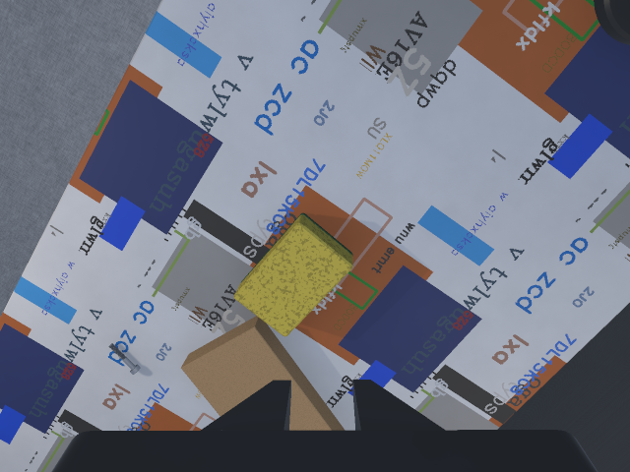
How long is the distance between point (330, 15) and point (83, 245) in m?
0.34

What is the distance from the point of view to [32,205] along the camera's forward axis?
60.50 inches

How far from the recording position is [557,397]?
0.89 metres

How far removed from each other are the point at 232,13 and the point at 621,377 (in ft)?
2.64

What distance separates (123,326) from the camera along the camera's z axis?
21.72 inches

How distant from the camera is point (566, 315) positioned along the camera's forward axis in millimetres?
508

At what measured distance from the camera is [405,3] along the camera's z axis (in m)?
0.42

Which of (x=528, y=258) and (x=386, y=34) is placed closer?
(x=386, y=34)

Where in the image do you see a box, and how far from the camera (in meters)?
(252, 368), 0.522 meters

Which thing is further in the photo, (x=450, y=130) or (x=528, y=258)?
(x=528, y=258)

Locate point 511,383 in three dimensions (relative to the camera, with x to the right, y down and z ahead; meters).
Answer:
(0.216, 0.162, 0.539)

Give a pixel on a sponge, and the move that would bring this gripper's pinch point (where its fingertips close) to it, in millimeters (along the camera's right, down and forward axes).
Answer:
(294, 275), offset (-22, -15, 299)

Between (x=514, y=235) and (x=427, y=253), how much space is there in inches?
3.38

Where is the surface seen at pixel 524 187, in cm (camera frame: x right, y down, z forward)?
(20.0, -4.7, 46.9)

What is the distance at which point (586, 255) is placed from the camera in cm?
48.6

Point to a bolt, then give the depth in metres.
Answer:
(125, 359), 0.556 metres

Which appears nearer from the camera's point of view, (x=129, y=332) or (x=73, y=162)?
(x=129, y=332)

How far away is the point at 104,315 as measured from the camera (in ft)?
1.80

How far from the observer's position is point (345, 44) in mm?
440

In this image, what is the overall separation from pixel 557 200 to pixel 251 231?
11.89 inches
